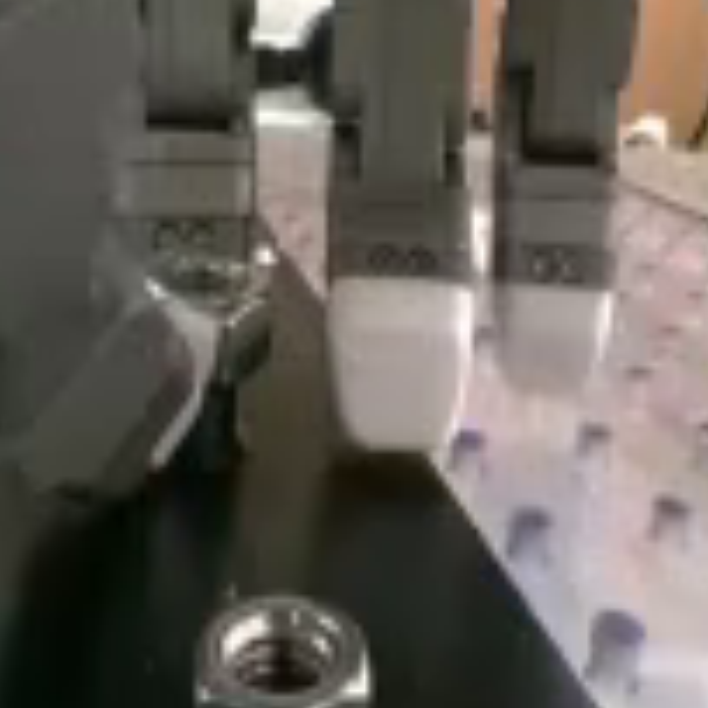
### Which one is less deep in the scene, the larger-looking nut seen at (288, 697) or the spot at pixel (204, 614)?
the larger-looking nut seen at (288, 697)

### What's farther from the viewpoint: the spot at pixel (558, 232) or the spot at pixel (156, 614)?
the spot at pixel (558, 232)

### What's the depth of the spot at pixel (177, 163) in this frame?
0.14 m

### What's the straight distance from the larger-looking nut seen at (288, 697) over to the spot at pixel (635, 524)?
0.09 m

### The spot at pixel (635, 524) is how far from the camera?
0.15 m

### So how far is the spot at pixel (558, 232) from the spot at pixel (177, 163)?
0.06 m

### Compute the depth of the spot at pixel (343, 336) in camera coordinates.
0.13 m

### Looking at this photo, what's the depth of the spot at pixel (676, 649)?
0.12 m

